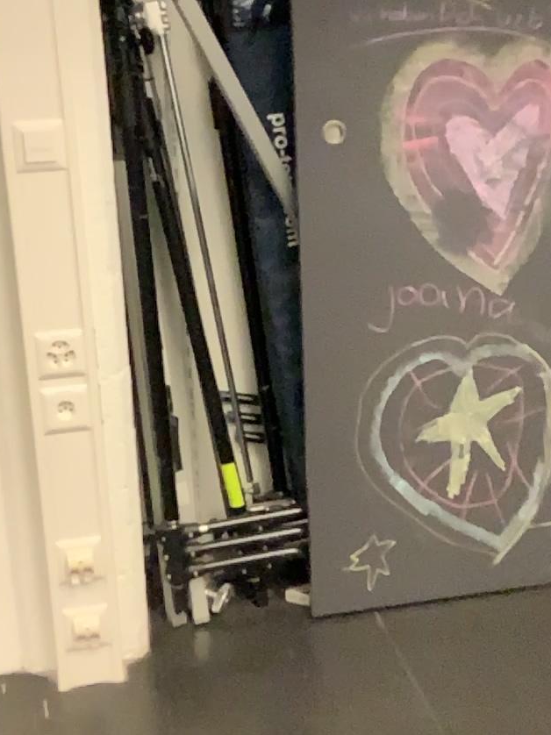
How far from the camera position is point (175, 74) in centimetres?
289

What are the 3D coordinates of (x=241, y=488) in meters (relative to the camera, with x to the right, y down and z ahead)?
(-0.08, 0.27, 3.15)

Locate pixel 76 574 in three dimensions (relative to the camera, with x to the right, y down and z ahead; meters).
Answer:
(-0.39, 0.40, 2.75)

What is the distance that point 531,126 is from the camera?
9.03 feet

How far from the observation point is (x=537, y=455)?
2998 millimetres

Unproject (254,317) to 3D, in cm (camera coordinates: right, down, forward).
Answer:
(-4, -11, 296)

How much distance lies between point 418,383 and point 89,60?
95 centimetres

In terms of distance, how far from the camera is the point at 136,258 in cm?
298

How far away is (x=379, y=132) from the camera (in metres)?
2.70

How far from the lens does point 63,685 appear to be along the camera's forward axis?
9.21ft

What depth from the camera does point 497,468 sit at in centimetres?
299

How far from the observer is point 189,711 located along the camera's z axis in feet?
8.90

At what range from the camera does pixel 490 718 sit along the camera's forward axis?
2627mm
